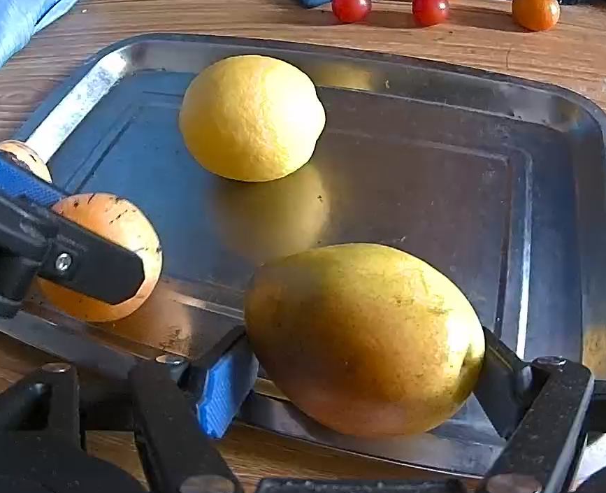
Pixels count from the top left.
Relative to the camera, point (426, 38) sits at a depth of 30.6cm.
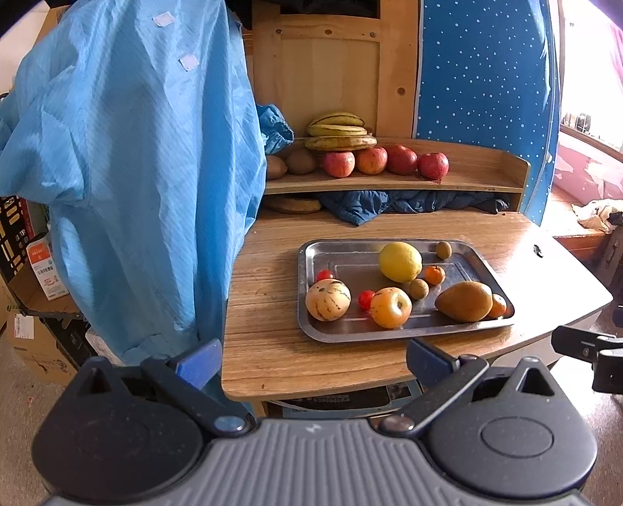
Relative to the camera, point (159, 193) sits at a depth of 28.2cm.
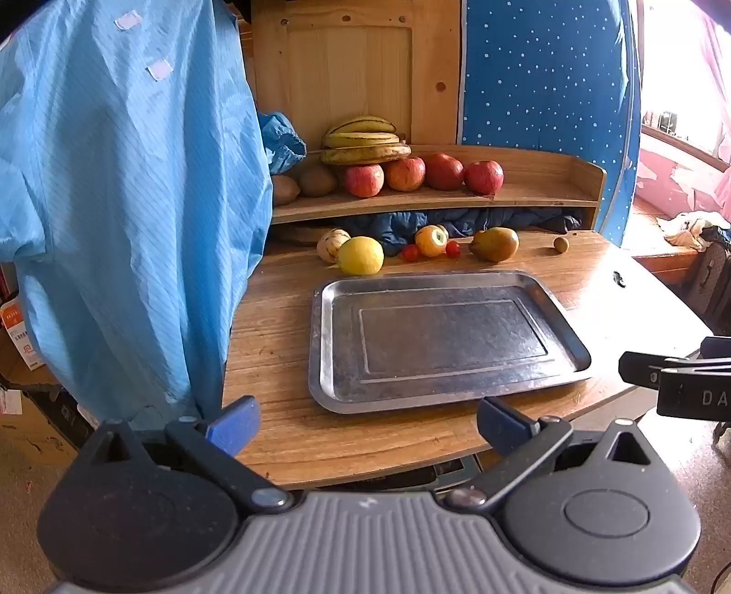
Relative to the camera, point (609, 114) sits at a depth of 49.7cm.
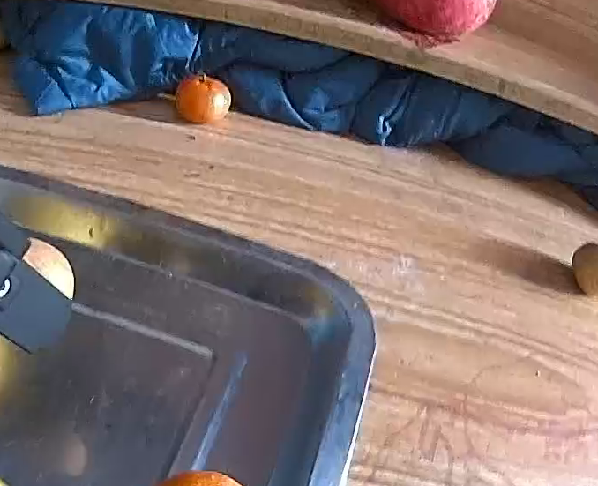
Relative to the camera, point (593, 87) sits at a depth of 37.9cm.
